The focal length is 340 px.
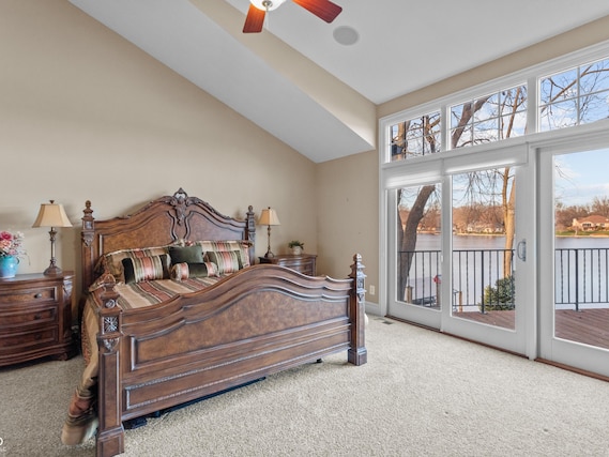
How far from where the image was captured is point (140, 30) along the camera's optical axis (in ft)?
12.8

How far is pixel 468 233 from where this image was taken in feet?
12.3

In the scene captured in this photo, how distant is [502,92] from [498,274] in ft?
6.11

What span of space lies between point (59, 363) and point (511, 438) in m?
3.75

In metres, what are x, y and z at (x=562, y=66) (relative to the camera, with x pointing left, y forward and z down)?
(-2.27, 2.94, -1.42)

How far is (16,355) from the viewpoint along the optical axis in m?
3.15

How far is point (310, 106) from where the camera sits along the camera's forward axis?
424cm

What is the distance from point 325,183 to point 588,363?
3849 mm

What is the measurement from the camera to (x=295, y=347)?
2.75 meters

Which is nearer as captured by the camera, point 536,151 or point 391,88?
point 536,151

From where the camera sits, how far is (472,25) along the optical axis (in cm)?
304

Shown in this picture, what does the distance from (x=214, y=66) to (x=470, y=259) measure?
3695 mm

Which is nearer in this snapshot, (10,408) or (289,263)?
(10,408)

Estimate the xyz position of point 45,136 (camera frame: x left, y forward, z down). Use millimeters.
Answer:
(2729, 3724, -971)

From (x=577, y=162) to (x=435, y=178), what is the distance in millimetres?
1370

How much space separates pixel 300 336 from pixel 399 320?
2.12m

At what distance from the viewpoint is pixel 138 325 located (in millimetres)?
2054

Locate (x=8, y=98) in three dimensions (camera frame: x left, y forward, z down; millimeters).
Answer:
(2976, 3560, -1302)

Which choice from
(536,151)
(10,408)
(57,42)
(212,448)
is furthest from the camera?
(57,42)

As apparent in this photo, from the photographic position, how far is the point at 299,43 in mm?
3835

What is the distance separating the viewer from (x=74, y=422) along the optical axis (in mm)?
1880

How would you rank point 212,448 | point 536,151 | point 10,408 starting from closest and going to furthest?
point 212,448, point 10,408, point 536,151
